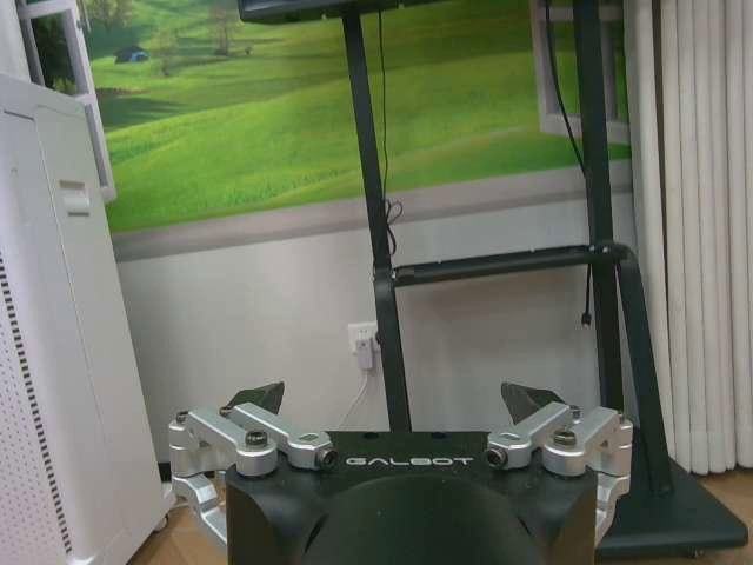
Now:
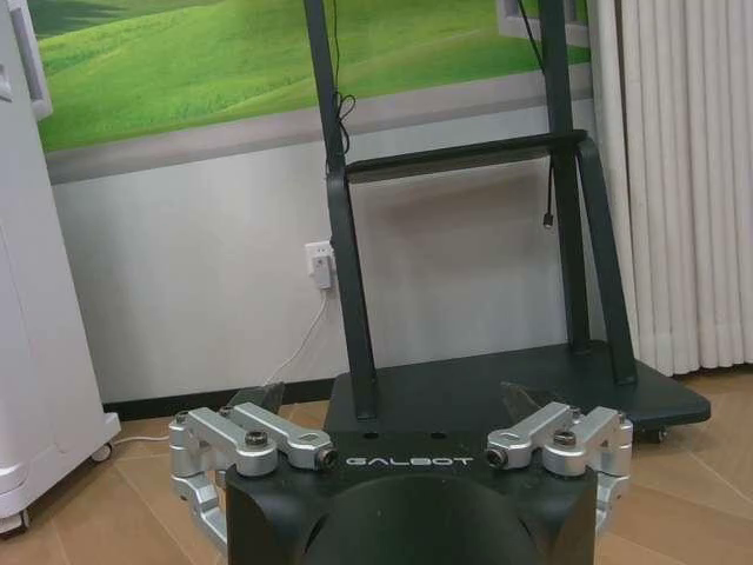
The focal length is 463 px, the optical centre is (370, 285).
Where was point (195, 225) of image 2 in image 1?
[246, 303]
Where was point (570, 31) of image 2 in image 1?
[610, 129]
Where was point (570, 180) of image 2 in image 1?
[608, 280]
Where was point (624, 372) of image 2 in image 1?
[659, 477]
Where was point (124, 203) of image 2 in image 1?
[180, 281]
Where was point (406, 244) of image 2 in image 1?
[445, 327]
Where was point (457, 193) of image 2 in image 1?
[496, 281]
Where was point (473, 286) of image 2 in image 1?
[510, 368]
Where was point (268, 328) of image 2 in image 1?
[312, 400]
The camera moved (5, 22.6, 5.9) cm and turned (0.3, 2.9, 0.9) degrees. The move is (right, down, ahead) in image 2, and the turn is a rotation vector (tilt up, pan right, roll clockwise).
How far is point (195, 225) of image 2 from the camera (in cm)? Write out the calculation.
Same point in image 1: (246, 303)
Lens distortion: small
Without the rotation = (246, 303) rotated by (-0.3, -2.9, -0.9) degrees = (221, 308)
Shift in y = 308 - 225 = 83 px
Pixels from centre = 308 - 285 = 23 px
Depth = (focal length * move down - pixels from centre * move ahead) / shift = (463 * 22.6 - 23 * 5.9) / 83 = (10463.8 - 135.7) / 83 = 10328.1 / 83 = 124.4 cm
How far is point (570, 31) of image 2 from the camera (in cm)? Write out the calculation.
Same point in image 1: (610, 129)
Lens distortion: small
Without the rotation = (610, 129) rotated by (-0.3, -2.9, -0.9) degrees = (578, 132)
Shift in y = 132 - 31 = 101 px
Pixels from centre = 132 - 285 = -153 px
Depth = (focal length * move down - pixels from centre * move ahead) / shift = (463 * 22.6 - (-153) * 5.9) / 101 = (10463.8 - (-902.7)) / 101 = 11366.5 / 101 = 112.5 cm
